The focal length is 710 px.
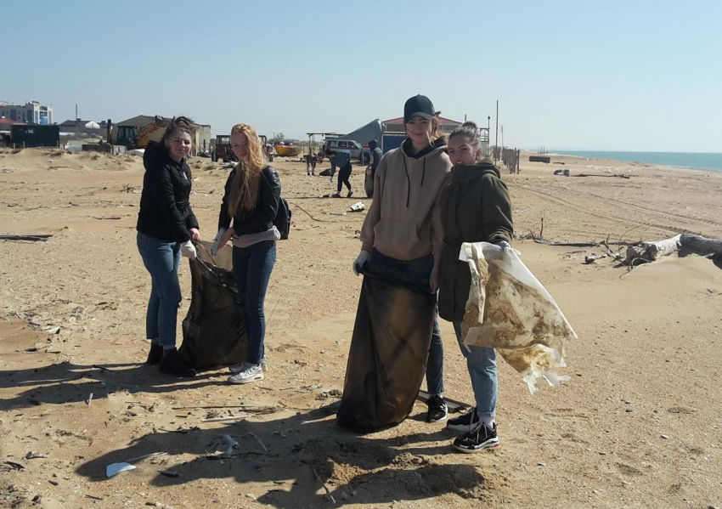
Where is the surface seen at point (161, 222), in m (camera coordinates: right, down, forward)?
(-1.40, -0.23, 5.00)

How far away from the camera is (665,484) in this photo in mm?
3777

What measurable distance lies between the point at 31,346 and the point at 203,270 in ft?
5.47

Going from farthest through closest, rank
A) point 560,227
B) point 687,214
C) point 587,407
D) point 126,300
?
point 687,214
point 560,227
point 126,300
point 587,407

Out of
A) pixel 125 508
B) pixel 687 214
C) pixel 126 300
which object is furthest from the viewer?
pixel 687 214

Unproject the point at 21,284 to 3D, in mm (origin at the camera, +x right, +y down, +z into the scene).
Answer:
(-3814, 334, 8023)

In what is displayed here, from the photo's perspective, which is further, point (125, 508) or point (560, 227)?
point (560, 227)

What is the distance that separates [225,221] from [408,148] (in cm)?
159

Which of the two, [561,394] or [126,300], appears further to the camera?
[126,300]

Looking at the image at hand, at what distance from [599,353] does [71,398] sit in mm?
4262

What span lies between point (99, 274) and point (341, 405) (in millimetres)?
5465

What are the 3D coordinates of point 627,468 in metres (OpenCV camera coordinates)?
(1.48, 1.19, 3.96)

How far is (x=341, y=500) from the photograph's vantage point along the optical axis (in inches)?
138

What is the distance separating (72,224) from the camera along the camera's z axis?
13.1 metres

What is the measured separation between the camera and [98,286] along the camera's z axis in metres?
8.09

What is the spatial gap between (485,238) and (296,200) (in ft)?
51.1

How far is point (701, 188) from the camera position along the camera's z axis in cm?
3077

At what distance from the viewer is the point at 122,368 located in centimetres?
535

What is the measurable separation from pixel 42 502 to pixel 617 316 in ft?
19.2

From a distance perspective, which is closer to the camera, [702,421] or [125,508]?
[125,508]

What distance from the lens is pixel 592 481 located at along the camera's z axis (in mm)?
3807

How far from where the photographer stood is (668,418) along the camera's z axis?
4727 mm

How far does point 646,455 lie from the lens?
4141 millimetres
